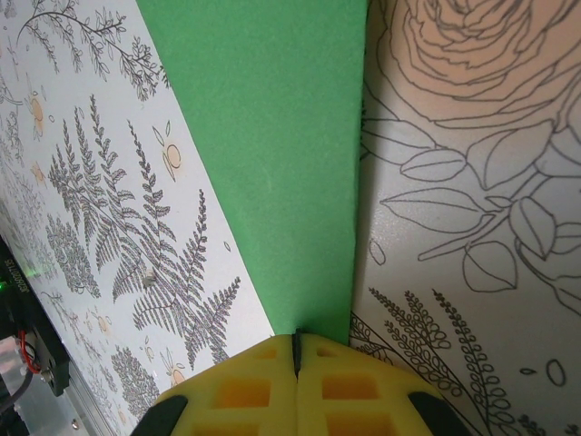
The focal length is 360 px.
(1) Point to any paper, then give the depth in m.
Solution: (x=273, y=136), 0.076 m
